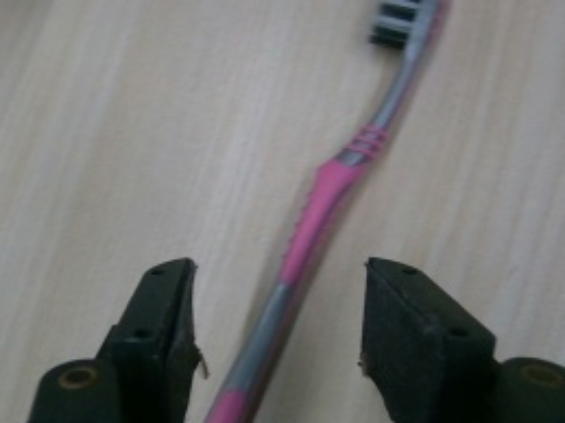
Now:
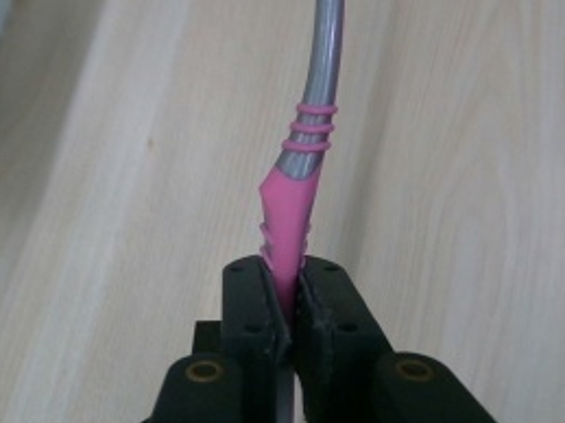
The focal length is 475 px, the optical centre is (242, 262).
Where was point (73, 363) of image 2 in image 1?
[75, 170]
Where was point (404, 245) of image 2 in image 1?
[465, 33]
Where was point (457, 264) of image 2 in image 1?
[535, 54]
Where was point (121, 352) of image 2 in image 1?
[125, 158]
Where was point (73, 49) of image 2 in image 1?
out of view
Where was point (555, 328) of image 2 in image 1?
out of view
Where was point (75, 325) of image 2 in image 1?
[79, 132]
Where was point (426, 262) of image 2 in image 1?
[493, 52]
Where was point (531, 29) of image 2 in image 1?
out of view
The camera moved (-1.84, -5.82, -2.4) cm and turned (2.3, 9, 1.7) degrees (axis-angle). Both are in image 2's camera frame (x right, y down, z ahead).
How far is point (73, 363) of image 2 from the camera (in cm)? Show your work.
Same point in image 1: (75, 170)
Lens distortion: small
Corrected for the turn = (75, 170) rotated by (-2.3, -9, -1.7) degrees = (-16, 190)
Disparity in y = 190 − 363 = -173 px
Pixels from centre = 190 − 262 = -72 px
Depth = (focal length × move down − pixels from centre × move ahead) / disparity = (475 × (-5.82) − (-72) × (-2.4)) / (-173) = (-2764.5 − 172.8) / (-173) = -2937.3 / (-173) = 17.0 cm
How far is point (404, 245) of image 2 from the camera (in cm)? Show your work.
Same point in image 1: (465, 33)
Lens distortion: small
Corrected for the turn = (465, 33) rotated by (-2.3, -9, -1.7) degrees = (371, 63)
Disparity in y = 63 − 245 = -182 px
Pixels from centre = 63 − 262 = -199 px
Depth = (focal length × move down − pixels from centre × move ahead) / disparity = (475 × (-5.82) − (-199) × (-2.4)) / (-182) = (-2764.5 − 477.6) / (-182) = -3242.1 / (-182) = 17.8 cm
